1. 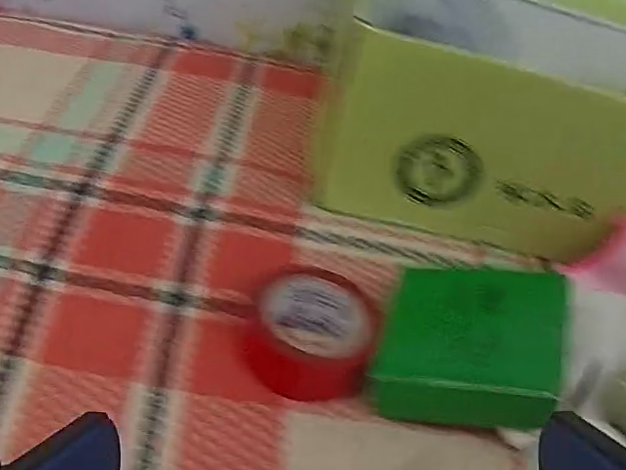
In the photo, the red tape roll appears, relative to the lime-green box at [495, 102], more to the left.
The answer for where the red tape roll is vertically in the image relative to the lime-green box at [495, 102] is down.
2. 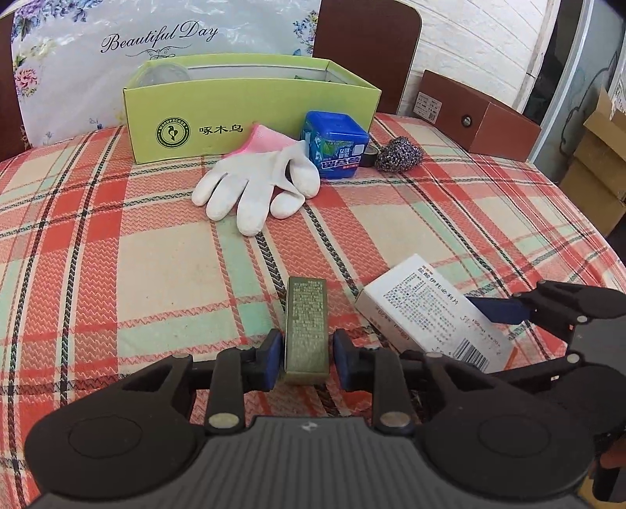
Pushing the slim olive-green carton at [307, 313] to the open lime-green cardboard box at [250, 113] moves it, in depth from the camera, farther
